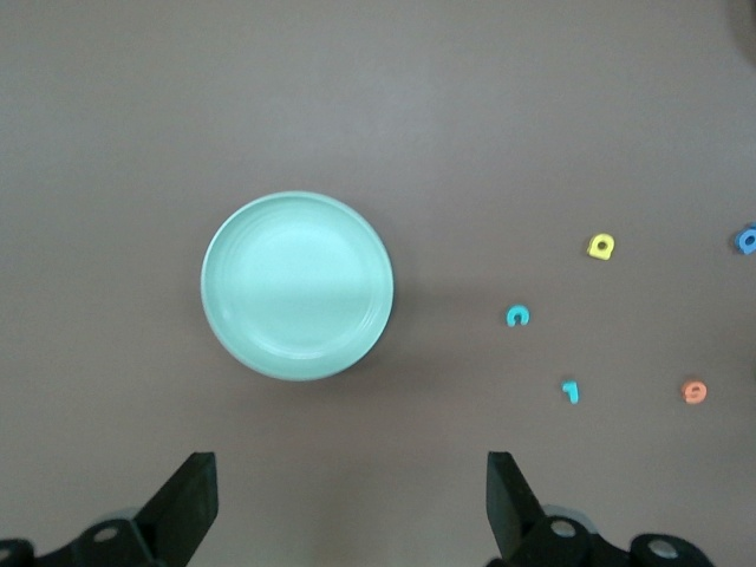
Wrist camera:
| the green plate at (298, 278) camera range | 49.2 centimetres. |
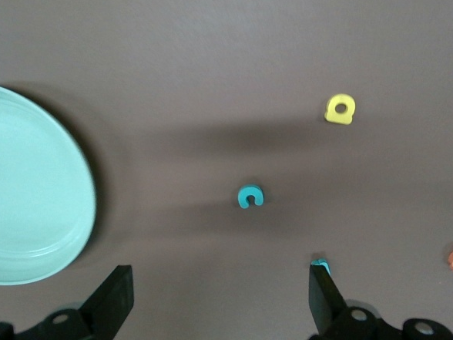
| the green plate at (43, 193) camera range | 29.1 centimetres. |
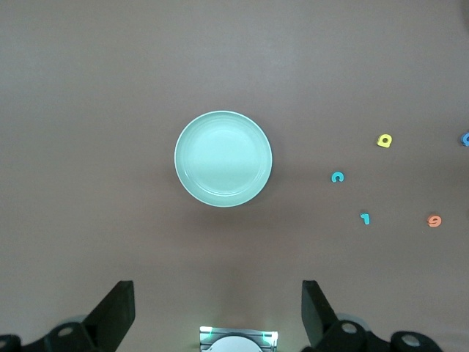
| the green plate at (222, 153) camera range | 59.1 centimetres. |
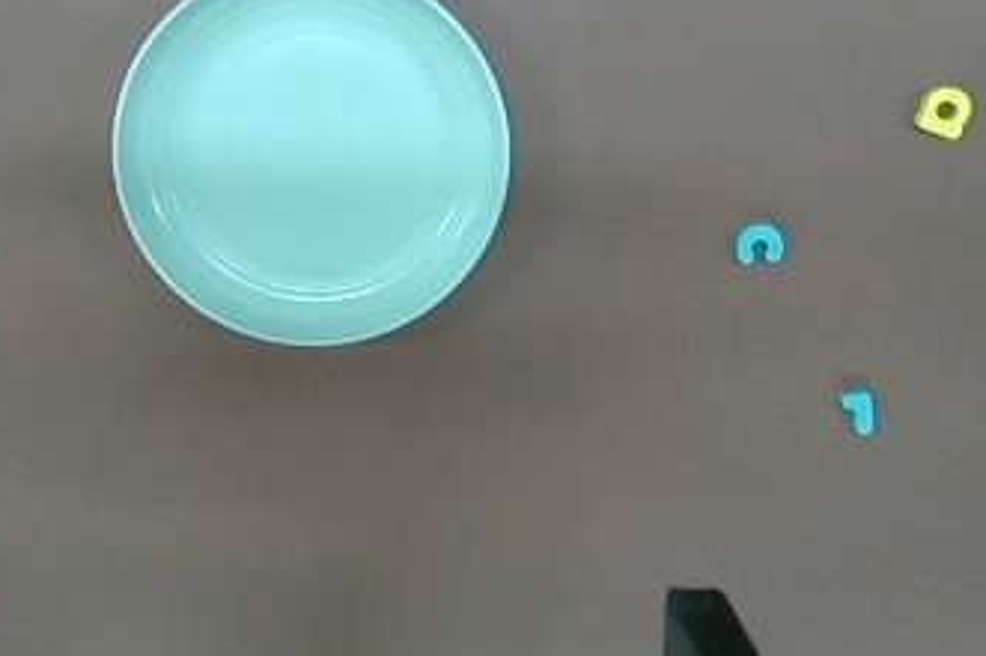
| the green plate at (308, 126) camera range | 59.4 centimetres. |
